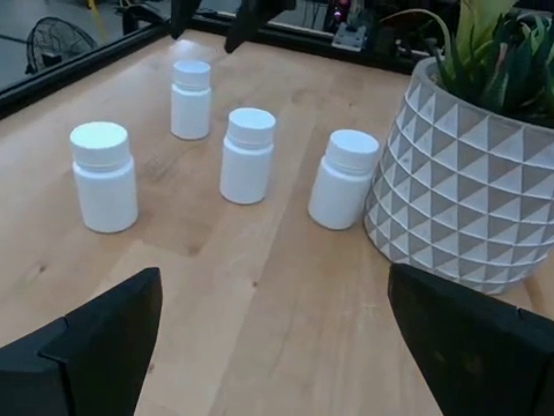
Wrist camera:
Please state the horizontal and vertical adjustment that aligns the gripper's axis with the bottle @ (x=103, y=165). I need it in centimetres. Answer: Left: 9.6 centimeters, then up: 0.2 centimeters
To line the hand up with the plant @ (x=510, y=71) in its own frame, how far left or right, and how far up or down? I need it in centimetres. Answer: Right: 12.7 centimeters, then up: 5.8 centimeters
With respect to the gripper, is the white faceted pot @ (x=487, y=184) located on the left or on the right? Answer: Right
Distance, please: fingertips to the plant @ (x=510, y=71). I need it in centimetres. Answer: Roughly 17.4 centimeters
